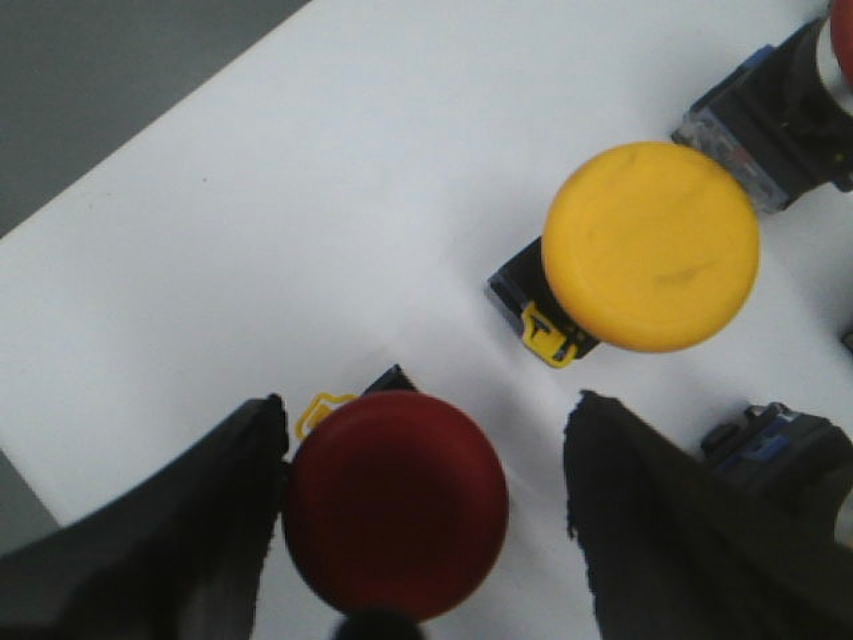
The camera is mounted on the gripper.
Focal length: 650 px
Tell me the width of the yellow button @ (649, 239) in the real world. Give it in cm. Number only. 3.8
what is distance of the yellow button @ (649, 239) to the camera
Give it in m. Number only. 0.116
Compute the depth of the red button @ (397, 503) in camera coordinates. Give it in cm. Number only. 11.0
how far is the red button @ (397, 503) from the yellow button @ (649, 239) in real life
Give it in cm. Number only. 6.3
